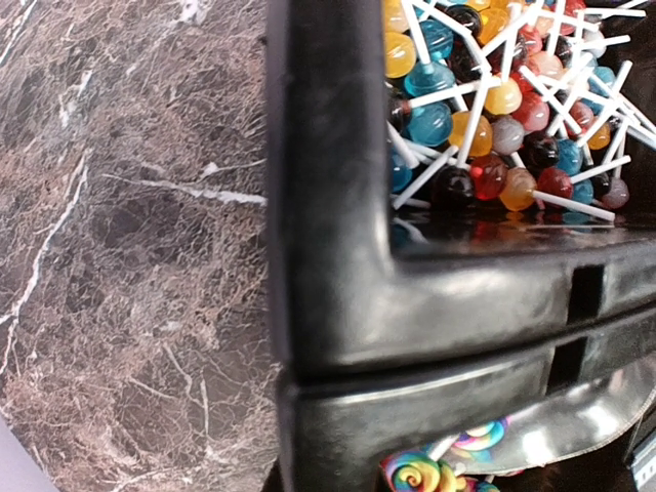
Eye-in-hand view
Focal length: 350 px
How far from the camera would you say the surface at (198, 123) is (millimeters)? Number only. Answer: 189
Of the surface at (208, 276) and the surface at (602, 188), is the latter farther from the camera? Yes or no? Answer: No.
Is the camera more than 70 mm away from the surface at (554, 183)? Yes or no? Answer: Yes.
